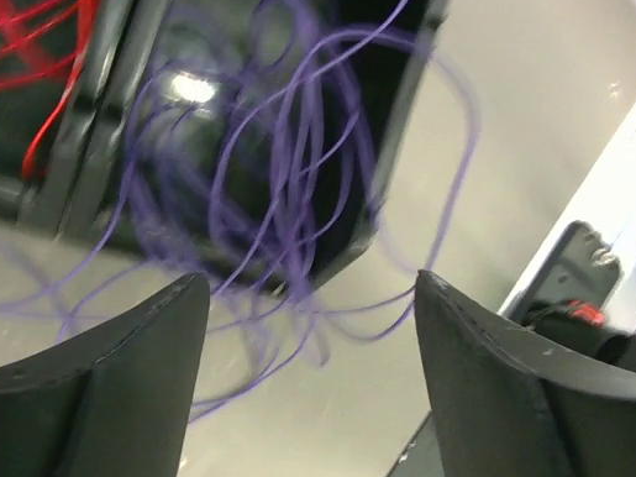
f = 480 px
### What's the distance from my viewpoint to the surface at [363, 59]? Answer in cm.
24 cm

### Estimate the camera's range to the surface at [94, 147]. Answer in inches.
6 in

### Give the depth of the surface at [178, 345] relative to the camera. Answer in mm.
120 mm

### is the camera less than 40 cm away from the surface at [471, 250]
yes

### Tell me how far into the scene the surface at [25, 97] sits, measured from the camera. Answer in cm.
22 cm

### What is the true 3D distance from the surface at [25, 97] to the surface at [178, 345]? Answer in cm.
17 cm

